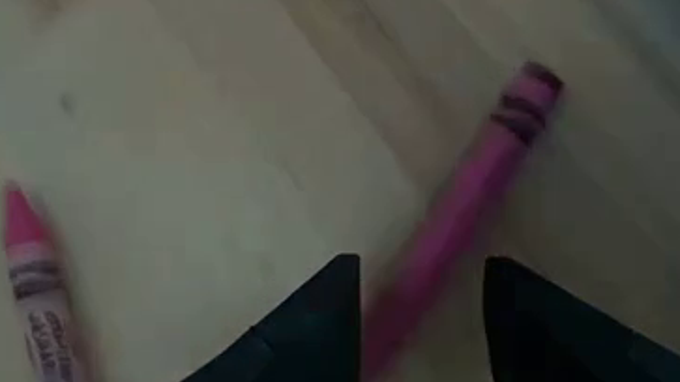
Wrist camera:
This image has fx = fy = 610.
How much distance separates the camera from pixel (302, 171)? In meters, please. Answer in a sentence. The z-distance from the camera to pixel (302, 171) is 0.122 m.
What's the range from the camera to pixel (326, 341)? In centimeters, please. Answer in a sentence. From where the picture was taken, pixel (326, 341) is about 7.3 cm away.
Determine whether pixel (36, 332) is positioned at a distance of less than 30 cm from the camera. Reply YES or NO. YES.
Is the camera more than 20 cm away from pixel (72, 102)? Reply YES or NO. NO.
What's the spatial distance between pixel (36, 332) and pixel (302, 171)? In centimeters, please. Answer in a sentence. The distance from pixel (36, 332) to pixel (302, 171) is 6.0 cm.
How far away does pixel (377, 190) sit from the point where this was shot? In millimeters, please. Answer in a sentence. Pixel (377, 190) is at a depth of 119 mm.
